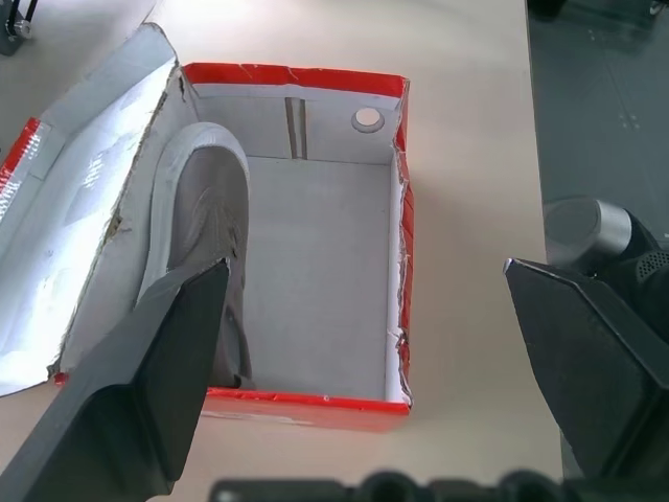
Question: Judging by depth only, is the box located at x=304, y=397 nearer to the viewer than the shoe located at x=204, y=230?
Answer: Yes.

Question: is the camera less than 5 inches away from pixel x=470, y=179
Answer: No.

Question: Depth to pixel x=45, y=299, please. Use inches.
Answer: 6.9

